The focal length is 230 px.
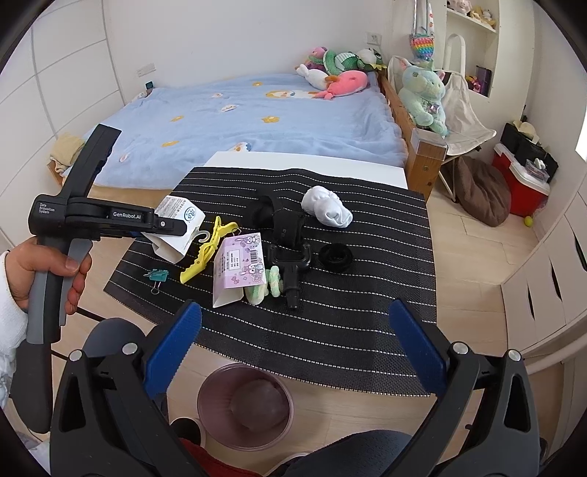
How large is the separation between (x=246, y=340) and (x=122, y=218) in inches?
6.28

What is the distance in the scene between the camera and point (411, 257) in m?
0.251

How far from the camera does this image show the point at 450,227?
89.7cm

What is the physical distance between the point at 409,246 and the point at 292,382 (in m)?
0.533

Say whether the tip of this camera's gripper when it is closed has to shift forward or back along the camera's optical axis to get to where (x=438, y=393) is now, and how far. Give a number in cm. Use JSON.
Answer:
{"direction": "back", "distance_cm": 7.6}

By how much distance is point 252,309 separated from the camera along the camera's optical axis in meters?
0.223

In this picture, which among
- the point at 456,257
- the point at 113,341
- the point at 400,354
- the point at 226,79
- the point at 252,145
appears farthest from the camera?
the point at 226,79

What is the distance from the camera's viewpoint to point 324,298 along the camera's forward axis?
0.228m

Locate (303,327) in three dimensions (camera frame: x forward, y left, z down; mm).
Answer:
(209, -10, 87)

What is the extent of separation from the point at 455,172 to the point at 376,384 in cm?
126.9

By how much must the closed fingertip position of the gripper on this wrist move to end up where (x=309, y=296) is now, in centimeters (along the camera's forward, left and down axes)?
(10.1, -1.5, 2.5)

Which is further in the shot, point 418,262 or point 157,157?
point 157,157

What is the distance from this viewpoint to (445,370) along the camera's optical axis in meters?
0.055

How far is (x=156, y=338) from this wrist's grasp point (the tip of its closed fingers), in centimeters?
8.1

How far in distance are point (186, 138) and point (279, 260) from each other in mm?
687

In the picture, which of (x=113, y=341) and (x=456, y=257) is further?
(x=456, y=257)

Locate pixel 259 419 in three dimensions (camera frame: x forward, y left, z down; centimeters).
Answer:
(46.5, 9.3, 49.5)

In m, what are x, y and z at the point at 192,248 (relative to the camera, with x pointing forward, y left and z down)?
(0.281, 0.135, 0.015)

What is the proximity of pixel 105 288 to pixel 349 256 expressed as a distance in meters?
0.346

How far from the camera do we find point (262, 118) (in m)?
0.762

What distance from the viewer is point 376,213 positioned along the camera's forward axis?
0.299 metres

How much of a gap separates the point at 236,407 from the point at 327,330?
503 mm

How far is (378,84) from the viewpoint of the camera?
39.62 inches

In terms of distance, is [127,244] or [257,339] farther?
[127,244]

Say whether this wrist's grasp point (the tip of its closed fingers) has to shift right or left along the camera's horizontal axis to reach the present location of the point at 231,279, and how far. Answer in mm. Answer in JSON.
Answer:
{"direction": "left", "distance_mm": 60}

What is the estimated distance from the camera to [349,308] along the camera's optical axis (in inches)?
8.55

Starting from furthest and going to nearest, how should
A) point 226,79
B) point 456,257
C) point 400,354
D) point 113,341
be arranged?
point 226,79, point 456,257, point 113,341, point 400,354
